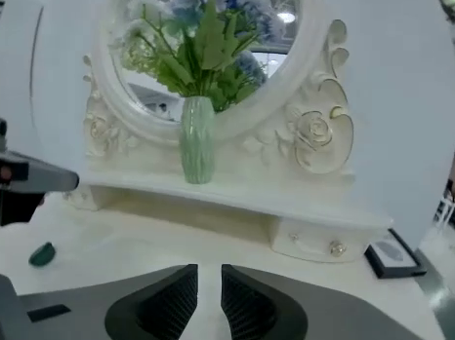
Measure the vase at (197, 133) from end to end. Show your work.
True size ≈ 12.3 cm
Edges: (197, 96), (197, 183)
Size in pixels = 183 − 96 = 87 px
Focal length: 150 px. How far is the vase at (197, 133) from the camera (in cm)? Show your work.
Depth = focal length × true size ÷ size in pixels = 150 × 12.3 ÷ 87 = 21.2 cm
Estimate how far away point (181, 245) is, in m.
0.229
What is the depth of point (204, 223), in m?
0.287
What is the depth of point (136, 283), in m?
0.065
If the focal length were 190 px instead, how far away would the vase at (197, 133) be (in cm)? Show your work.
Depth = focal length × true size ÷ size in pixels = 190 × 12.3 ÷ 87 = 26.9 cm
